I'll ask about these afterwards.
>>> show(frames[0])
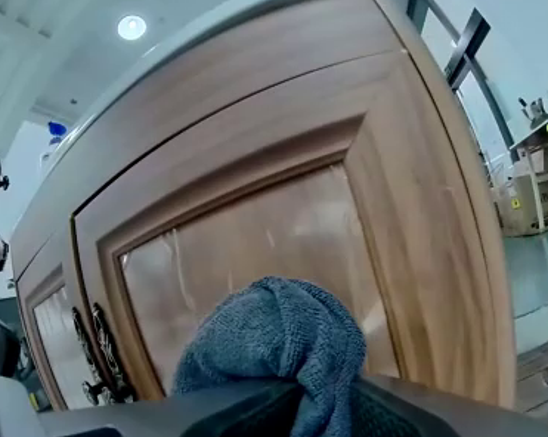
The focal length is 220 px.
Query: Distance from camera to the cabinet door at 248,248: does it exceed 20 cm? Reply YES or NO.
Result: NO
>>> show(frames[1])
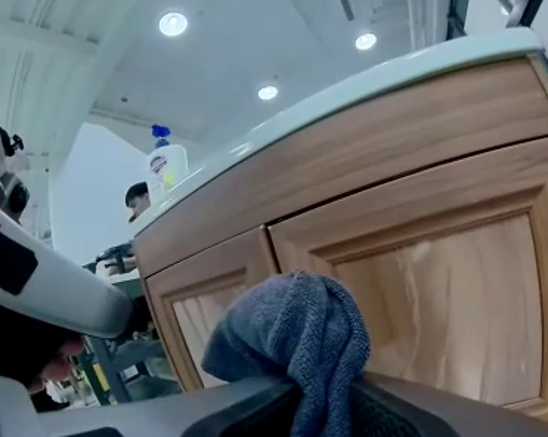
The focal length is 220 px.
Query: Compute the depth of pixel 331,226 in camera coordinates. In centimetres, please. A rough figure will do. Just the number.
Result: 19
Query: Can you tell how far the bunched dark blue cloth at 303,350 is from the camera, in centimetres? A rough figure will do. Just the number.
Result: 8
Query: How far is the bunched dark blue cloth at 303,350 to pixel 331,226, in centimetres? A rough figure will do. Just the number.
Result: 12
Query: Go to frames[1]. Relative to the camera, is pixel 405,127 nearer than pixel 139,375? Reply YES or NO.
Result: YES
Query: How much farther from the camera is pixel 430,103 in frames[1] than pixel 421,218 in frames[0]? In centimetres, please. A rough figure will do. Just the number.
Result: 6
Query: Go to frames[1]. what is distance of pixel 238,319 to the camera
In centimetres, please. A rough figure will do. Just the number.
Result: 10
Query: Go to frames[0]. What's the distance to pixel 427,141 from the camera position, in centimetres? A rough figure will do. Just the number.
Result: 9
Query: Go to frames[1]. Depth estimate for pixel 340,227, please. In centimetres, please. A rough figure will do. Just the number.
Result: 18
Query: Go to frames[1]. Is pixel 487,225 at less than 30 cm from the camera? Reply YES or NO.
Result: YES
